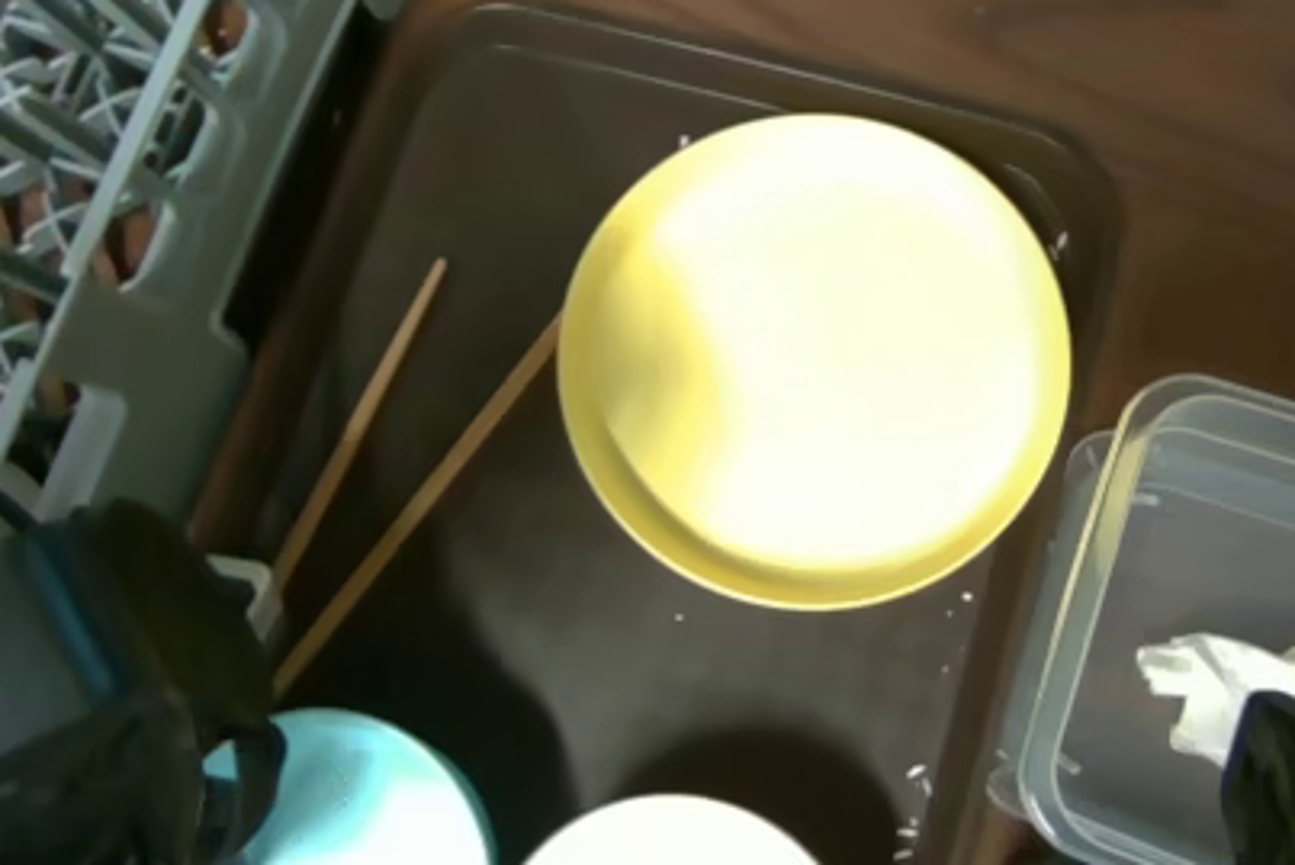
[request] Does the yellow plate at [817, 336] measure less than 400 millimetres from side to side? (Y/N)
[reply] Y
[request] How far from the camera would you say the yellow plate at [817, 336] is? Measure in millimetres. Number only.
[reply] 399
